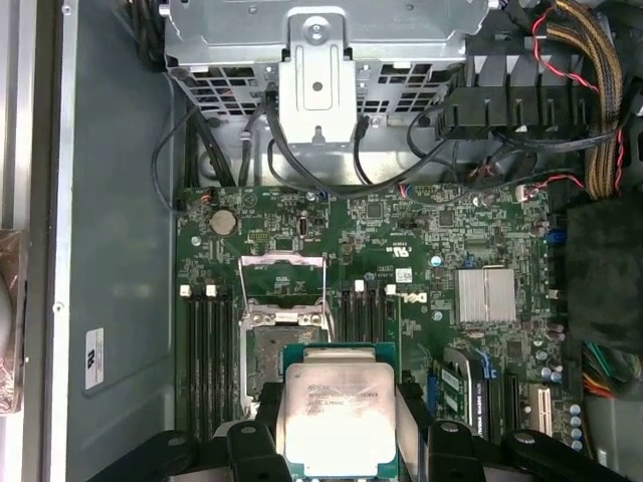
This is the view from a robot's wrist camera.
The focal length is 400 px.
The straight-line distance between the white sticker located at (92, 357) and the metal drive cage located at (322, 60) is 0.22 meters.
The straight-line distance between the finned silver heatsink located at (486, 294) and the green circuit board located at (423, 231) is 0.07 meters.
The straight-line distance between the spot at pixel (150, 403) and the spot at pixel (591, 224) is 0.33 meters.
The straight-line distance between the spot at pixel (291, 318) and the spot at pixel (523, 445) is 0.22 meters.
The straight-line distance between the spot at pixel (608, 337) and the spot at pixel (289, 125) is 0.25 meters.
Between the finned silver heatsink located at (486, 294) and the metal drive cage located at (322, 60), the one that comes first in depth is the metal drive cage.
